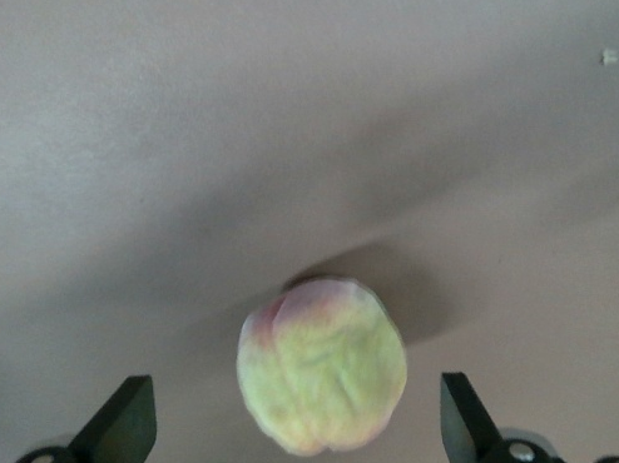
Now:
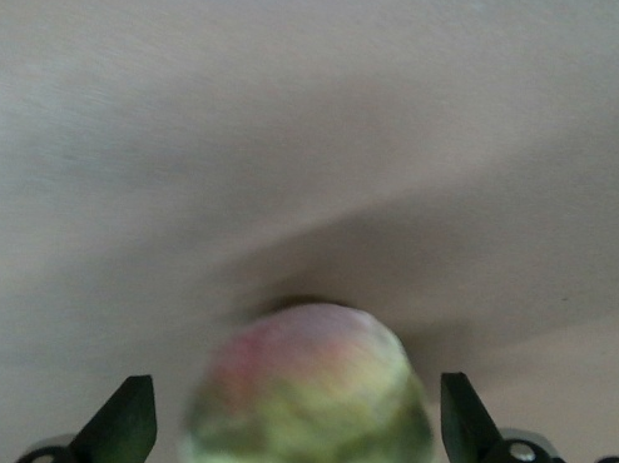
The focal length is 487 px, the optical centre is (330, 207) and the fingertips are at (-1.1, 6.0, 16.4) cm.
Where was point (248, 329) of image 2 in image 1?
[272, 300]
